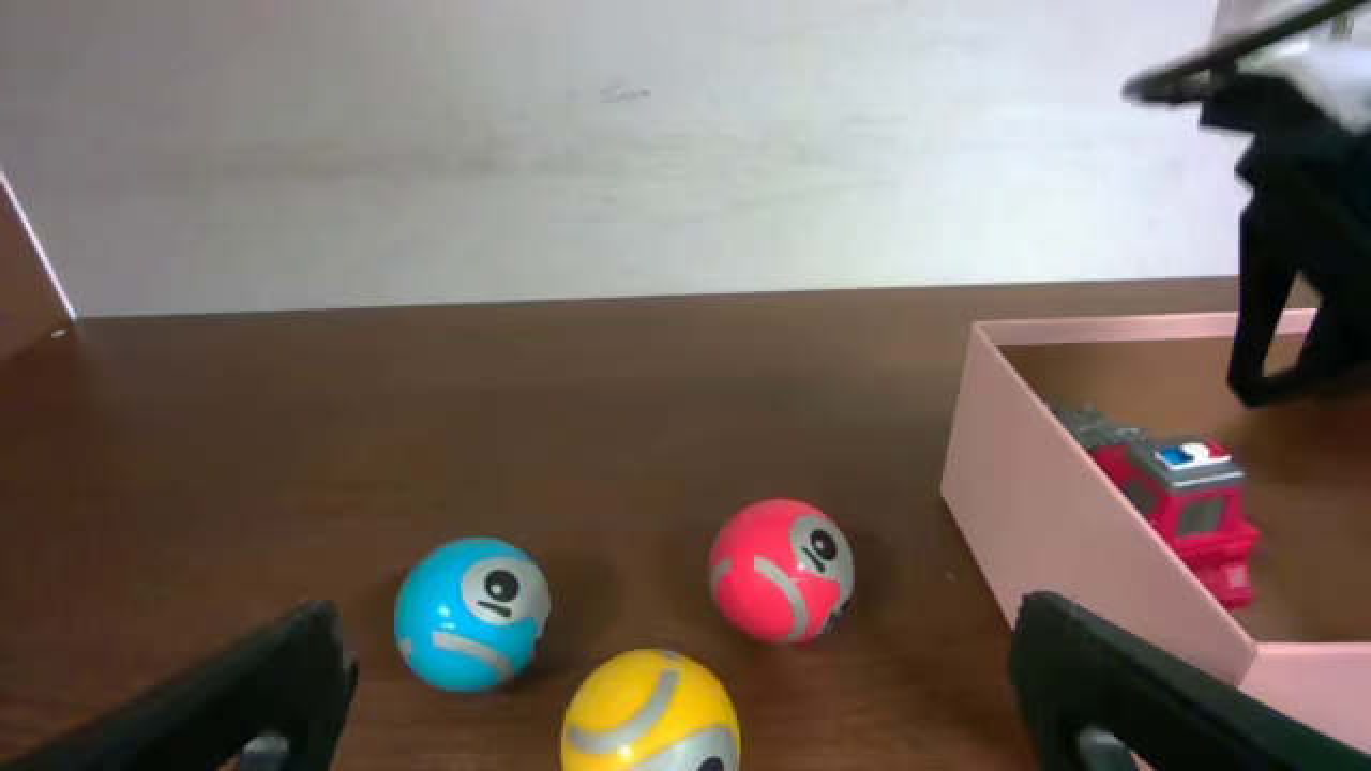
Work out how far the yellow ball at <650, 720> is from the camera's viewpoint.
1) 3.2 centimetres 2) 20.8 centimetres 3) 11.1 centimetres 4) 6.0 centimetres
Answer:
2
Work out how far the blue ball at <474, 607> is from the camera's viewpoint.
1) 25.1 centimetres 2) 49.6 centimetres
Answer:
1
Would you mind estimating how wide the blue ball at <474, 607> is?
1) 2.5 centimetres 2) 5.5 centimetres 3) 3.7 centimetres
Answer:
2
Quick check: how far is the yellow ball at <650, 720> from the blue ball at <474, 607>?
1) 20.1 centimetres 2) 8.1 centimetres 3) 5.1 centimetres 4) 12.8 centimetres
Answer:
2
